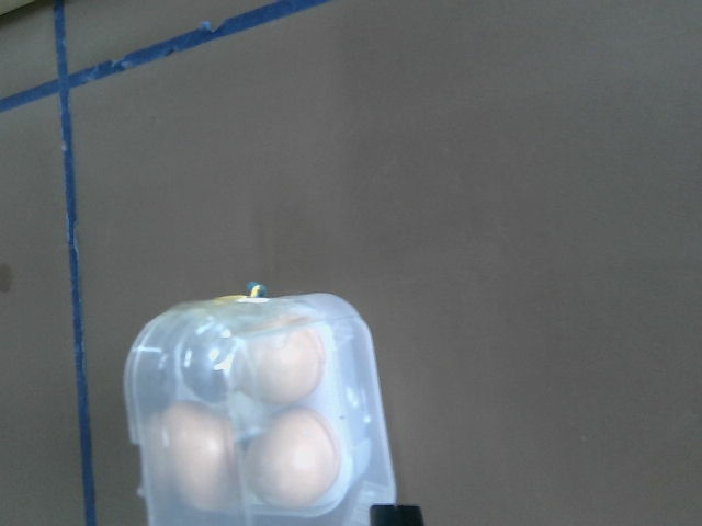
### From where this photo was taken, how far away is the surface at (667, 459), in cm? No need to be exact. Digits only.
21

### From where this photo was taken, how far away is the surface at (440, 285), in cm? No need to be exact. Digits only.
25

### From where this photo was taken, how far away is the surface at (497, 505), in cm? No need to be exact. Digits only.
24

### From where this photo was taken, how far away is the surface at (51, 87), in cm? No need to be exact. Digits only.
36

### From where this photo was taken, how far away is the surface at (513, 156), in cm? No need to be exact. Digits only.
24

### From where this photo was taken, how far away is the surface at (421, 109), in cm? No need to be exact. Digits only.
26

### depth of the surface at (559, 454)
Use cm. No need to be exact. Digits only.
23

